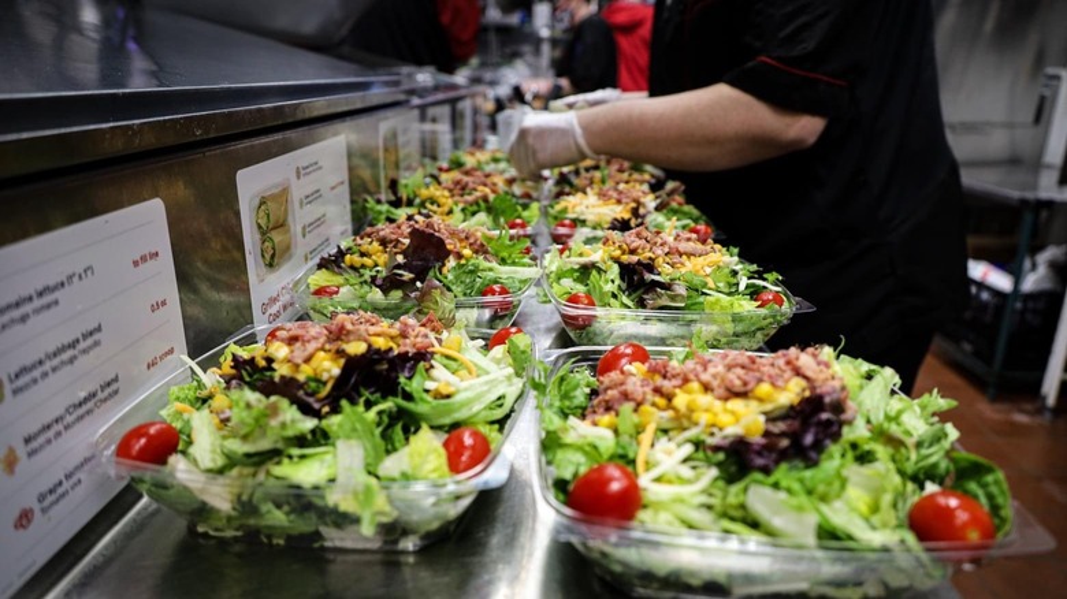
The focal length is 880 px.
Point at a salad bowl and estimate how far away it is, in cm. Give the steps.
Location: (309, 483)
Edges: (104, 462), (506, 458)
Size in the image = √((506 - 104)² + (462 - 458)²) = 402 px
Actual size ≈ 18.3 cm
Distance from the camera = focal length · actual size / size in the image = 880 · 18.3 / 402 = 40.1 cm
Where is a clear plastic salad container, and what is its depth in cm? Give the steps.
Location: (289, 499)
Edges: (100, 458), (498, 487)
Size in the image = √((498 - 100)² + (487 - 458)²) = 399 px
Actual size ≈ 18.0 cm
Distance from the camera = focal length · actual size / size in the image = 880 · 18.0 / 399 = 39.7 cm
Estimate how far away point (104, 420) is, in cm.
44.6
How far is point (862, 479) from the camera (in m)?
0.396
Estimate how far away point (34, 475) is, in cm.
39.9
